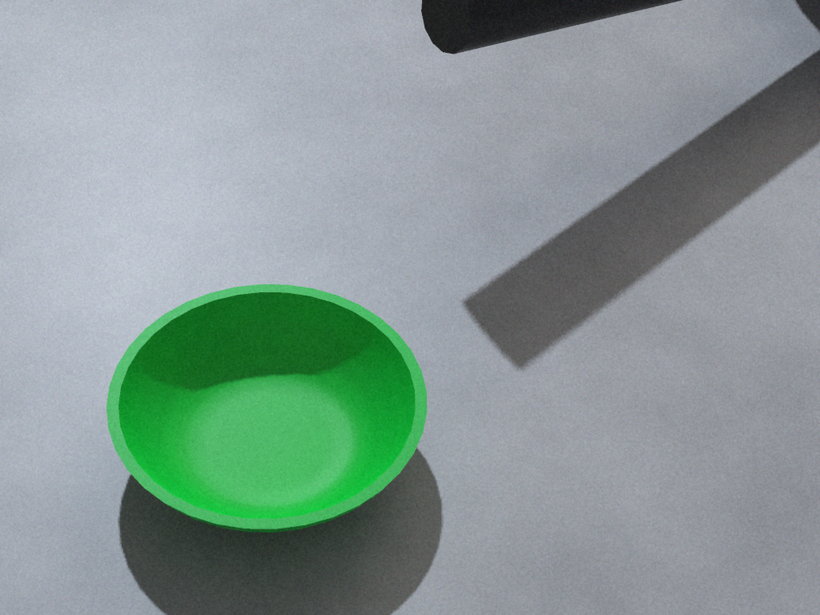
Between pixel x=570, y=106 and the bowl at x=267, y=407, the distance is 0.161m.
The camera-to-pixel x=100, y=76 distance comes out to 0.538m.
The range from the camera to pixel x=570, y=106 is 0.537m.
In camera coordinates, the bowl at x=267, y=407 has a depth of 0.440m.
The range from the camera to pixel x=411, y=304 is 0.473m.
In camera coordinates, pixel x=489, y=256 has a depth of 0.488m.
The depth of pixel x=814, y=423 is 0.449m.
